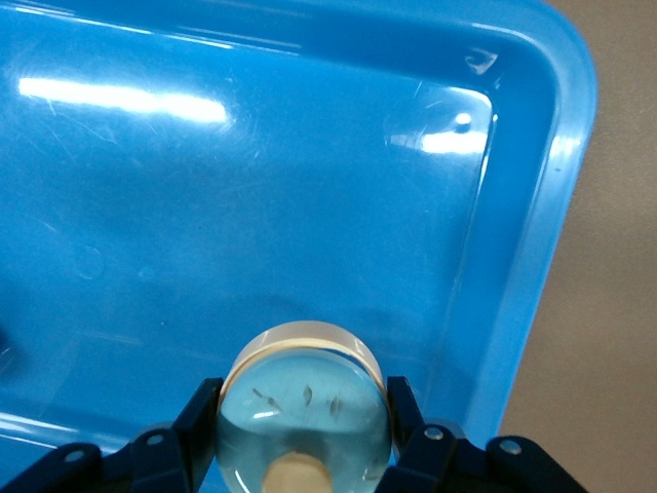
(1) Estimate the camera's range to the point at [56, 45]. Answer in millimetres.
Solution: 171 millimetres.
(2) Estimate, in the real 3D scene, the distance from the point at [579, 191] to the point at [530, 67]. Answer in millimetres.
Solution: 60 millimetres.
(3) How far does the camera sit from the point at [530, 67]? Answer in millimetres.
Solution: 134 millimetres.
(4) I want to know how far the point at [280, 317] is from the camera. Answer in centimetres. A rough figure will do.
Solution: 19 centimetres.
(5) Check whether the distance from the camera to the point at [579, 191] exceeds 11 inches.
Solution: No.
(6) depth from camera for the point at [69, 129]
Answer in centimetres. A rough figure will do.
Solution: 18 centimetres.
